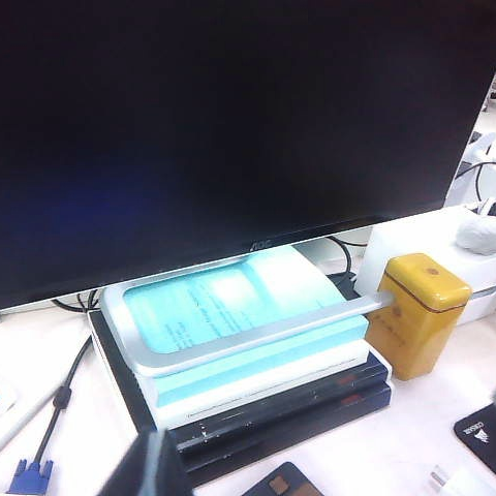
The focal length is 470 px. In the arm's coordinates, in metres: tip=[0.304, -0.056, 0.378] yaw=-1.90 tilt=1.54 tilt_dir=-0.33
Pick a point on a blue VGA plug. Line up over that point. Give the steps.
Blue VGA plug: pixel (29, 478)
Going straight down, the gripper lands: below the picture
Error right in the picture ≈ -0.137 m
Error up in the picture ≈ 0.199 m
Picture right, in the arm's axes = (cos(yaw), sin(yaw)) = (cos(-1.90), sin(-1.90)) = (-0.323, -0.946)
Picture up, in the arm's axes = (-sin(yaw), cos(yaw)) = (0.946, -0.323)
Move = error right × picture right + error up × picture up = -0.137 × (-0.323, -0.946) + 0.199 × (0.946, -0.323) = (0.233, 0.065) m
Target = tip + move = (0.304, -0.056) + (0.233, 0.065) = (0.537, 0.009) m
Length of the move = √(0.233² + 0.065²) = 0.242 m
Already lined up (within 0.02 m)? 0.242 ≥ 0.02, so no
